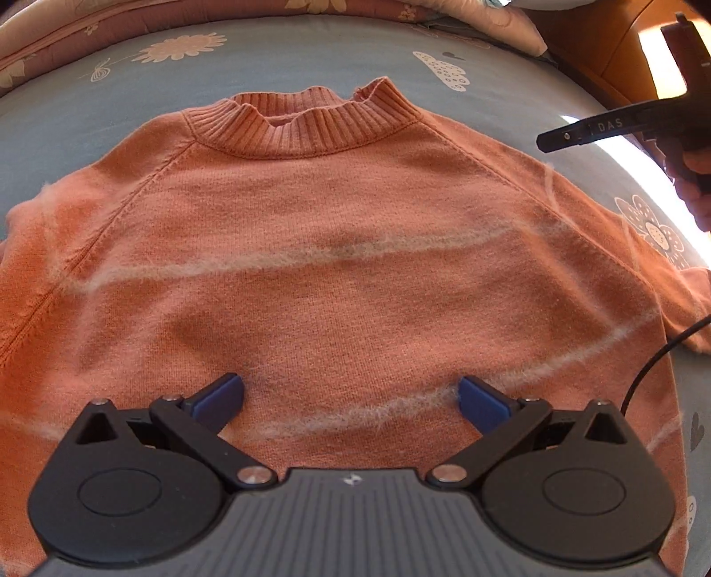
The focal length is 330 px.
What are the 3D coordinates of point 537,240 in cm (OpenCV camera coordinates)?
(12.3, -3.9, 19.4)

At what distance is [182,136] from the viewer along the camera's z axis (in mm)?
203

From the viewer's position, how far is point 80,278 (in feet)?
0.487

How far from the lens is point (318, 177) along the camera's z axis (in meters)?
0.207

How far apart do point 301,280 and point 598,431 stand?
147 mm

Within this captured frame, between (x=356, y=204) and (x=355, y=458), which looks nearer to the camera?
(x=355, y=458)

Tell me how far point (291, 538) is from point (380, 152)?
23.9 centimetres

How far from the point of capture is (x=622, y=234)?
0.241 m

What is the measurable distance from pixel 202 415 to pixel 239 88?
31.4 centimetres

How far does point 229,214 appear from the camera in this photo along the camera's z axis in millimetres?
187

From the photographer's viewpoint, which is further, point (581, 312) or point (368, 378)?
point (581, 312)

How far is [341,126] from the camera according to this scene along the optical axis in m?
0.225

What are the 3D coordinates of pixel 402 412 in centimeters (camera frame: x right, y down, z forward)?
(2.2, 5.0, 14.0)

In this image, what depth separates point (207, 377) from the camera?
5.48 inches

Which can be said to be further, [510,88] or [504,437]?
[510,88]

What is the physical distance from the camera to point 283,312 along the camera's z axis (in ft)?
0.524

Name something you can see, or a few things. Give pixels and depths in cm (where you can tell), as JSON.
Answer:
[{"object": "orange knit sweater", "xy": [338, 274], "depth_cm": 17.5}, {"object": "black cable", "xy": [653, 359]}, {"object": "blue-grey bed sheet", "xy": [289, 61], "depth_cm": 31.9}]

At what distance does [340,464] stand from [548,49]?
1.051 metres
